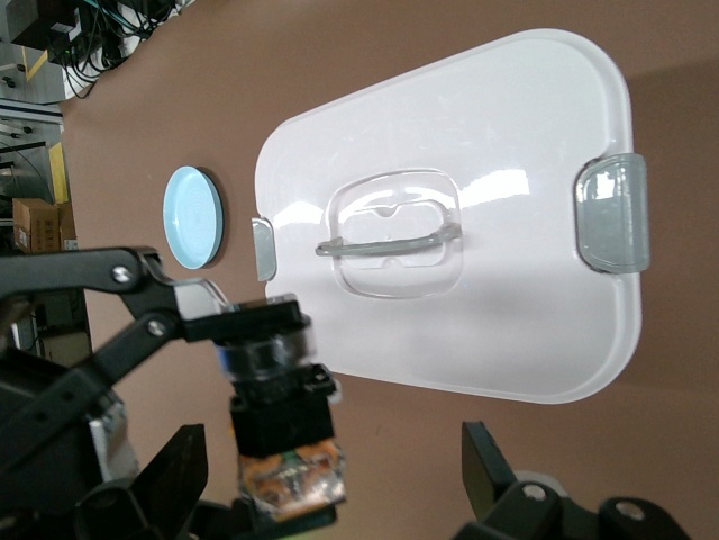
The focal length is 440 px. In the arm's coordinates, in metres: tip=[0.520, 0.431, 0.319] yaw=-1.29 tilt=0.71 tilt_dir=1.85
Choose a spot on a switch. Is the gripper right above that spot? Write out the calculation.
Switch: at (281, 422)
Spot straight below the gripper: (333, 430)
Error right in the picture ~ -0.001 m
Error up in the picture ~ 0.012 m
Picture right, in the arm's axes = (cos(yaw), sin(yaw)) = (cos(-1.29), sin(-1.29)) = (0.277, -0.961)
Picture up, in the arm's axes = (-sin(yaw), cos(yaw)) = (0.961, 0.277)
Move = error right * picture right + error up * picture up = -0.001 * (0.277, -0.961) + 0.012 * (0.961, 0.277) = (0.011, 0.004) m
Goal = tip + move = (0.520, 0.431) + (0.011, 0.004) = (0.531, 0.435) m
Length of the move = sqrt(0.011**2 + 0.004**2) = 0.012 m
Lined up (within 0.02 m)? 0.012 < 0.02, so yes
